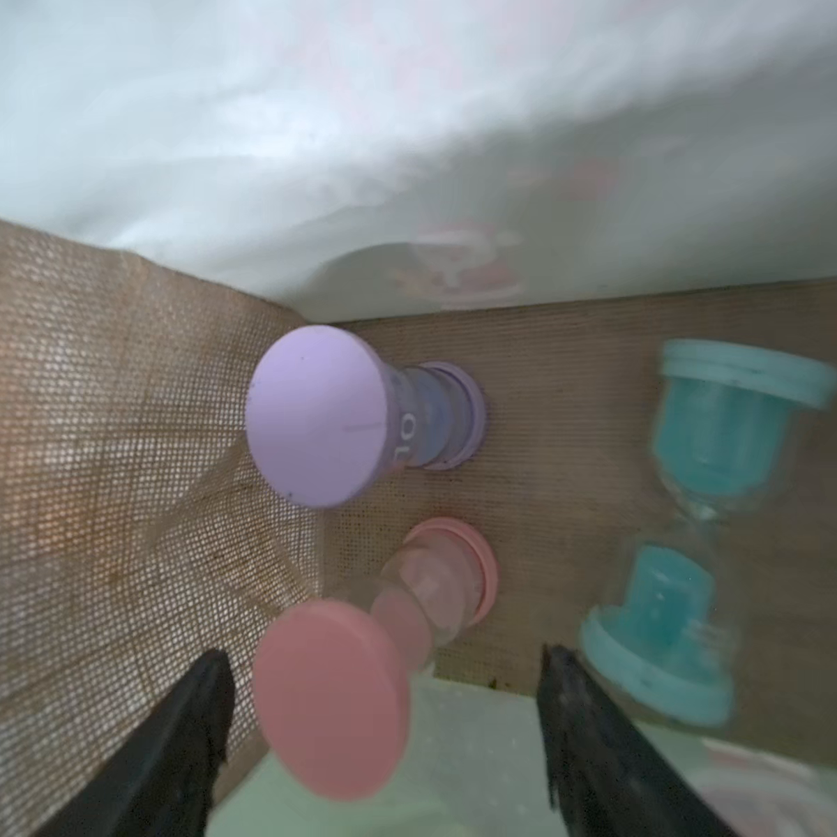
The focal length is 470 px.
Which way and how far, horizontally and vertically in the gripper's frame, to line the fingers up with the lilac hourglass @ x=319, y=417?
Left by 16 mm and up by 37 mm.
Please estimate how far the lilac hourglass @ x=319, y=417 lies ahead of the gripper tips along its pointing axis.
36 mm.
